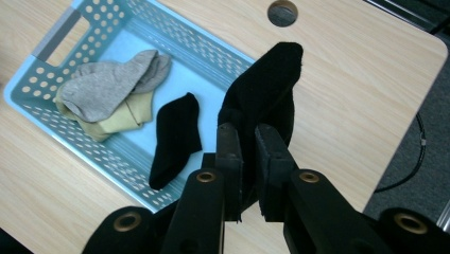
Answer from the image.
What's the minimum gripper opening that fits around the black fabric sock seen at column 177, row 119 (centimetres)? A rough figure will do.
roughly 6 centimetres
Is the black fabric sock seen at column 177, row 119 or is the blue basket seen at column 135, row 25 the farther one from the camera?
My answer is the blue basket.
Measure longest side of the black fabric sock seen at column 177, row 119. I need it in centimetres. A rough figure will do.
12 centimetres end to end.
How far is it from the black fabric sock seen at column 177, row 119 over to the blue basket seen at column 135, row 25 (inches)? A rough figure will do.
I get 7 inches.
